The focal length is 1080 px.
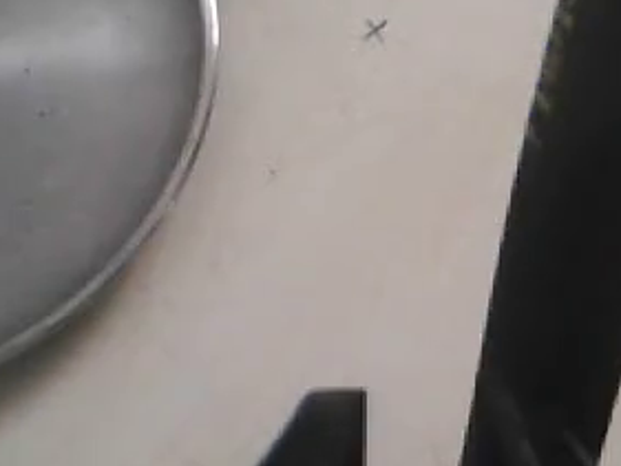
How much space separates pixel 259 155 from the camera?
0.333m

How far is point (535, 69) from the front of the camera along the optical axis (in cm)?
33.4

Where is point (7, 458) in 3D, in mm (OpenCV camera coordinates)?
(-82, 61, 313)

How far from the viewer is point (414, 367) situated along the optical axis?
1.019 feet

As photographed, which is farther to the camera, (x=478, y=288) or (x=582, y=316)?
(x=478, y=288)

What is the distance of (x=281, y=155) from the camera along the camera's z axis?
1.089 feet

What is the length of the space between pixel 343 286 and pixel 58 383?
0.275 feet

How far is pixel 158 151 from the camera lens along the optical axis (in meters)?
0.327

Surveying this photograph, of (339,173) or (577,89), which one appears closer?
(577,89)

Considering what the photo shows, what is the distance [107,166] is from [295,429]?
23.5 centimetres

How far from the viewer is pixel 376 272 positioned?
31.9 centimetres

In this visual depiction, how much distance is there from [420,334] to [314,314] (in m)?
0.031

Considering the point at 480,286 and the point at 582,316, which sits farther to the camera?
the point at 480,286

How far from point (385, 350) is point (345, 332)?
0.49 inches

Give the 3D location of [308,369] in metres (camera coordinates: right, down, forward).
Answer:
(0.000, 0.039, 0.313)

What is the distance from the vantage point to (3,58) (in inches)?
13.58

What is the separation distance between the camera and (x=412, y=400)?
0.308 meters

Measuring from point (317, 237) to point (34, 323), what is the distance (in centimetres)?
8.2

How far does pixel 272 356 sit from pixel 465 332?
55 millimetres

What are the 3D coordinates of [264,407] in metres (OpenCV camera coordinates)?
(-0.013, 0.049, 0.311)

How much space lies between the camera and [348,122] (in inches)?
13.13
